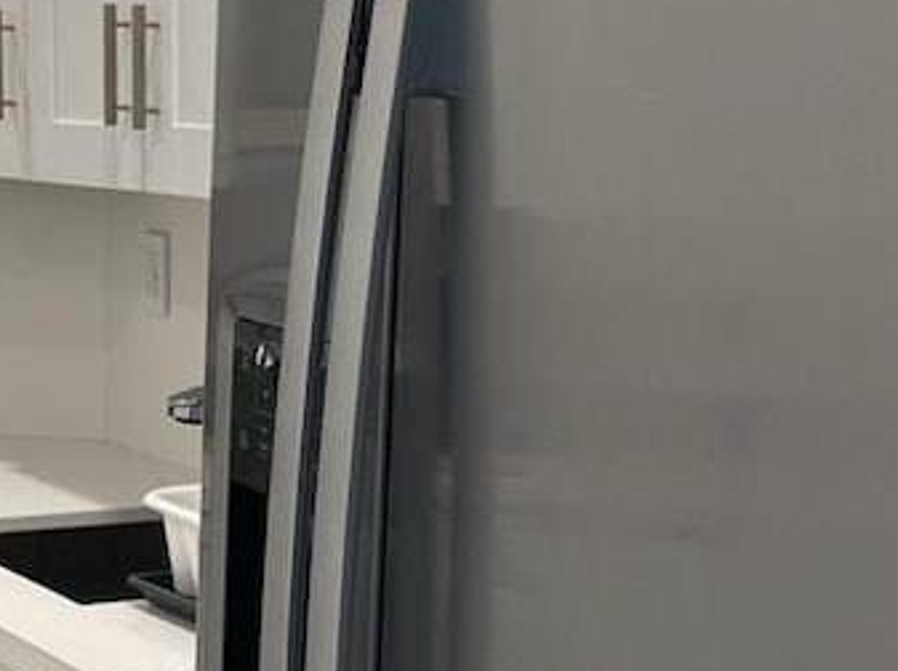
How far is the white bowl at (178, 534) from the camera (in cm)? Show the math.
Endpoints: (183, 483), (183, 596)
Physical size ≈ 11.8 cm
Size in the image = 596 − 483 = 113 px
Focal length ≈ 2370 px
Distance from the camera = focal length × physical size / size in the image = 2370 × 11.8 / 113 = 247.5 cm
